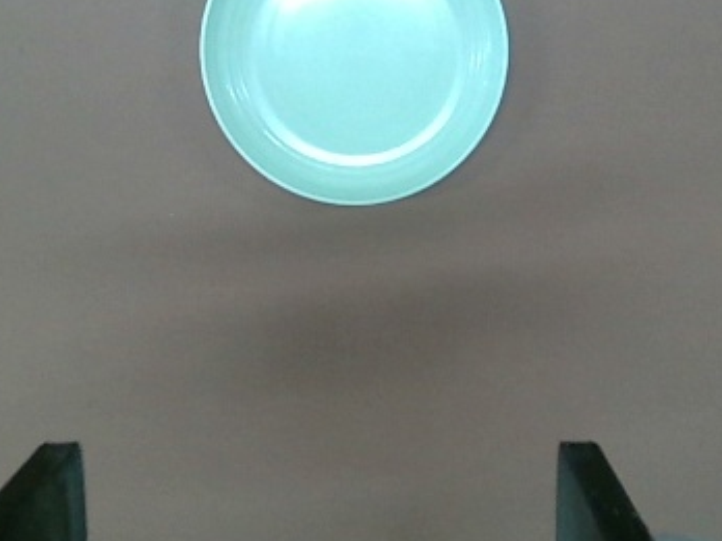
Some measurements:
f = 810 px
Question: Need the vertical delta between the gripper's pointing axis and the green plate at 353,50 in gripper coordinates.
Answer: Jog 3.9 inches up.

Question: Does the TCP fall short of the green plate at 353,50 after 6.3 inches along its heading? Reply YES or NO.
Answer: YES

